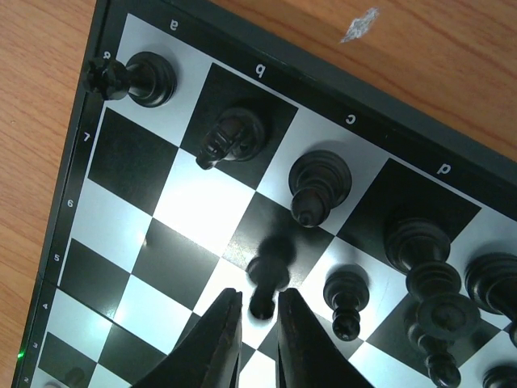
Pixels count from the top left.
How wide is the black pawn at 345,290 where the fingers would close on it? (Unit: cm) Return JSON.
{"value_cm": 1.2}
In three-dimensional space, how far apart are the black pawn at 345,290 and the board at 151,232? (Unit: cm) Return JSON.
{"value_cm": 7.8}
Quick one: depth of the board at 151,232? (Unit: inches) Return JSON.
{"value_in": 5.0}
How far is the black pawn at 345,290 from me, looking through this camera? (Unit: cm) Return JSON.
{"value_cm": 10.7}
